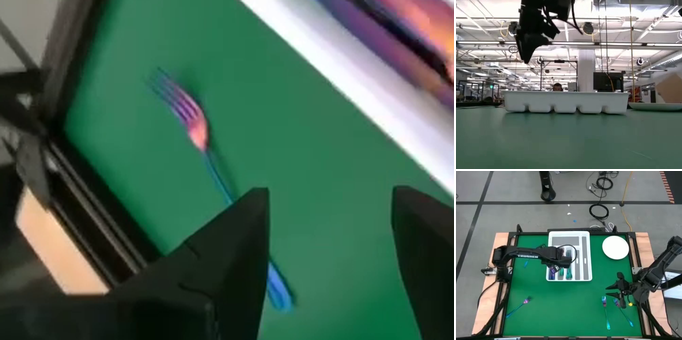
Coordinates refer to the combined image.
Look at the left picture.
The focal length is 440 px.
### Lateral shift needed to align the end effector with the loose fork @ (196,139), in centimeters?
Left: 8.6 centimeters.

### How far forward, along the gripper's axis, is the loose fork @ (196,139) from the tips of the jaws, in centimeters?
22.8 centimeters.

